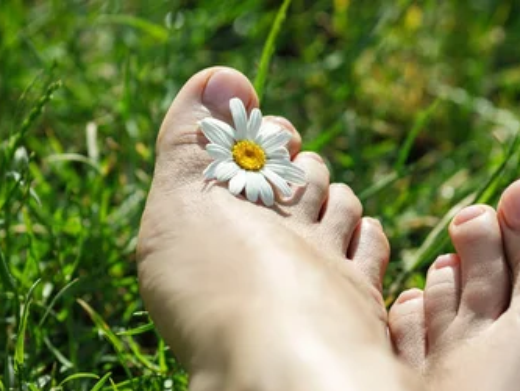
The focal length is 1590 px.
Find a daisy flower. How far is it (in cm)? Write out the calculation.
Position in the image: (250, 155)
Edge pixels: (206, 118), (289, 193)
Size in pixels = √((289 − 206)² + (193 − 118)²) = 112 px
Actual size ≈ 4.1 cm
Distance from the camera = focal length × actual size ÷ size in pixels = 1590 × 4.1 ÷ 112 = 58.2 cm
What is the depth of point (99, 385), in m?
0.555
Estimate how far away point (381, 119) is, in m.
0.738
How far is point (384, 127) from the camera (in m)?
0.726
